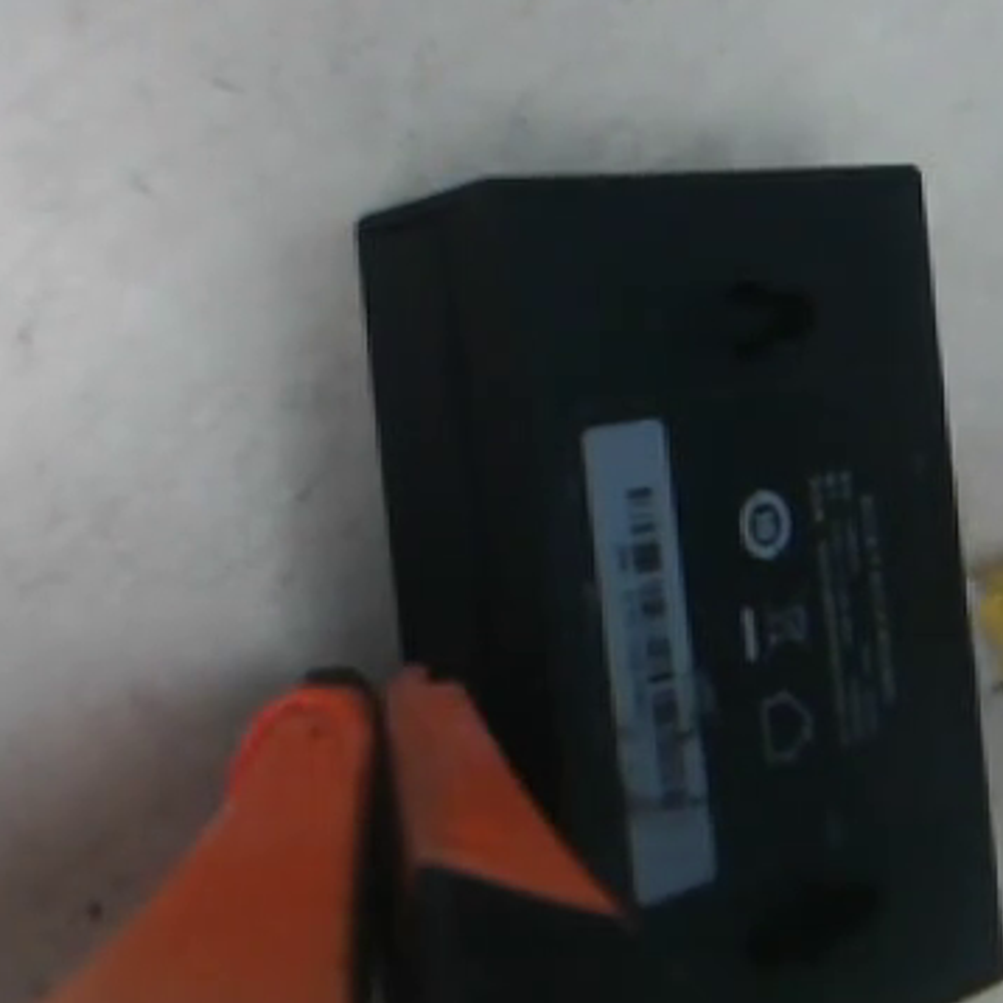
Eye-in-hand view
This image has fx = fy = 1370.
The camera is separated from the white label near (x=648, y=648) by 11.9 cm.
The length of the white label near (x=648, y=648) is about 4.1 cm.
